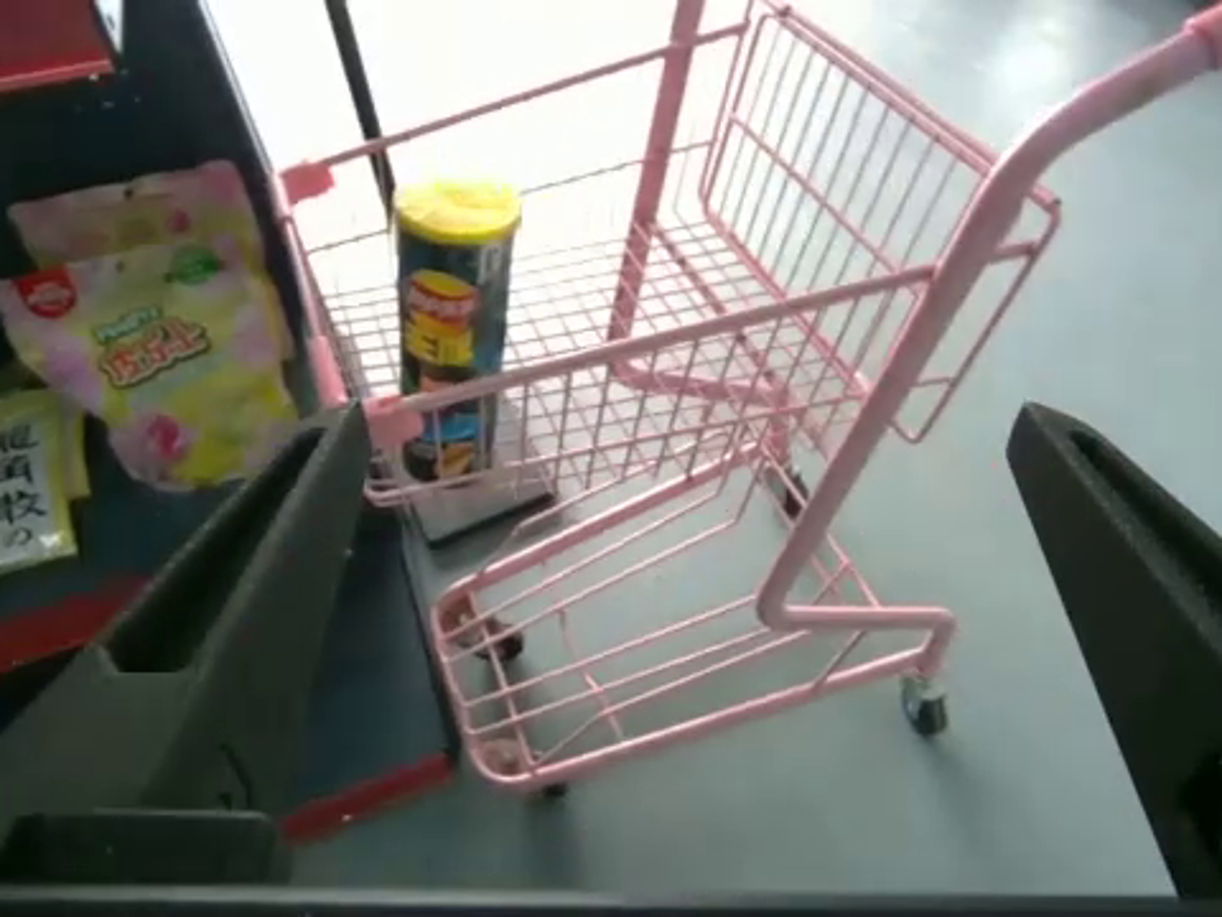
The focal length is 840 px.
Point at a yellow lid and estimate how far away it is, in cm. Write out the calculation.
Location: (451, 212)
Endpoints: (398, 212), (520, 212)
Size in the image = 520 − 398 = 122 px
Real size ≈ 6.5 cm
Depth = focal length × real size / size in the image = 840 × 6.5 / 122 = 44.8 cm
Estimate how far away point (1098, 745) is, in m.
1.184
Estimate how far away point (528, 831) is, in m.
1.097
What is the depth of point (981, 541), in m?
1.408
